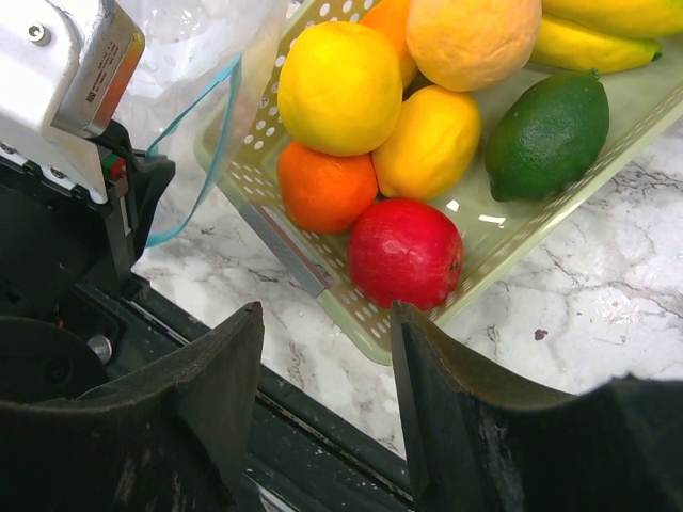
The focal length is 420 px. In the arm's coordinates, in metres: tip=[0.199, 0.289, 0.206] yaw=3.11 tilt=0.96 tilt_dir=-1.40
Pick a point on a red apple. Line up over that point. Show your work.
Red apple: at (403, 245)
Where the gripper would land: (406, 296)
Error right in the image: about 0.010 m
Error up in the image: about 0.033 m
Image right, in the arm's axes = (cos(yaw), sin(yaw)) = (cos(3.11), sin(3.11)) = (-1.000, 0.032)
Image up, in the arm's axes = (-sin(yaw), cos(yaw)) = (-0.032, -1.000)
Move = error right * image right + error up * image up = 0.010 * (-1.000, 0.032) + 0.033 * (-0.032, -1.000) = (-0.011, -0.033) m
Target = tip + move = (0.199, 0.289) + (-0.011, -0.033) = (0.188, 0.256) m
Distance to move = sqrt((-0.011)^2 + (-0.033)^2) = 0.035 m
Lined up before moving (within 0.02 m)? 0.035 >= 0.02, so no
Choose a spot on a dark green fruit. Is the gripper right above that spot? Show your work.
Dark green fruit: at (546, 141)
Where the gripper would land: (406, 296)
Error right in the image: about 0.095 m
Error up in the image: about 0.092 m
Image right, in the arm's axes = (cos(yaw), sin(yaw)) = (cos(3.11), sin(3.11)) = (-1.000, 0.032)
Image up, in the arm's axes = (-sin(yaw), cos(yaw)) = (-0.032, -1.000)
Move = error right * image right + error up * image up = 0.095 * (-1.000, 0.032) + 0.092 * (-0.032, -1.000) = (-0.098, -0.089) m
Target = tip + move = (0.199, 0.289) + (-0.098, -0.089) = (0.101, 0.200) m
Distance to move = sqrt((-0.098)^2 + (-0.089)^2) = 0.132 m
Lined up (within 0.02 m)? 0.132 >= 0.02, so no
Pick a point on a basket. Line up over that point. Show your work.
Basket: at (498, 232)
Where the gripper would land: (406, 296)
Error right in the image: about 0.071 m
Error up in the image: about 0.047 m
Image right, in the arm's axes = (cos(yaw), sin(yaw)) = (cos(3.11), sin(3.11)) = (-1.000, 0.032)
Image up, in the arm's axes = (-sin(yaw), cos(yaw)) = (-0.032, -1.000)
Move = error right * image right + error up * image up = 0.071 * (-1.000, 0.032) + 0.047 * (-0.032, -1.000) = (-0.073, -0.045) m
Target = tip + move = (0.199, 0.289) + (-0.073, -0.045) = (0.126, 0.244) m
Distance to move = sqrt((-0.073)^2 + (-0.045)^2) = 0.086 m
Lined up before moving (within 0.02 m)? 0.086 >= 0.02, so no
